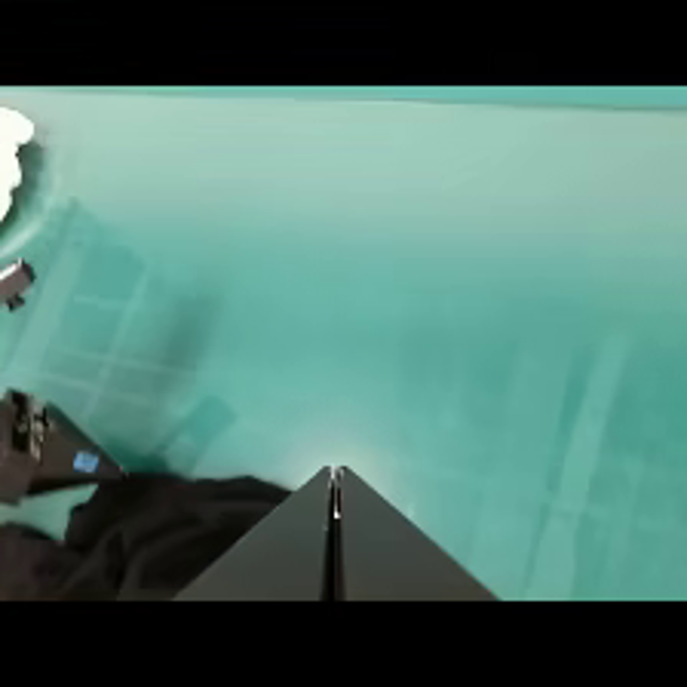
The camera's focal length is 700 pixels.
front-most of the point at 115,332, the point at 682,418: point at 682,418
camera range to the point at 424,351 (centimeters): 58
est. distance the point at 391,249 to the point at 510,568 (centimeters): 29
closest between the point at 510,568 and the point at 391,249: point at 510,568
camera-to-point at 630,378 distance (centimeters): 52
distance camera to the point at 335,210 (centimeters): 66
